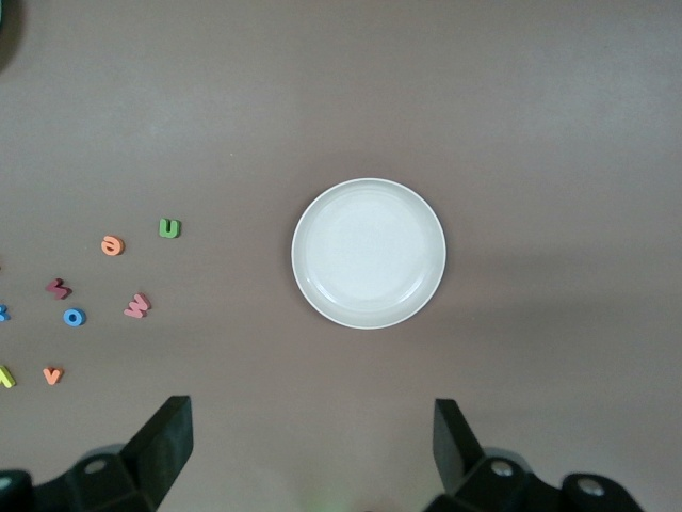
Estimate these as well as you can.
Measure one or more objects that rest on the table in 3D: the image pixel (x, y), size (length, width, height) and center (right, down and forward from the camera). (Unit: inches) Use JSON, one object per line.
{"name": "white plate", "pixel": [368, 253], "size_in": [7.6, 7.6, 0.7], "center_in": [1.4, 0.0, 21.4]}

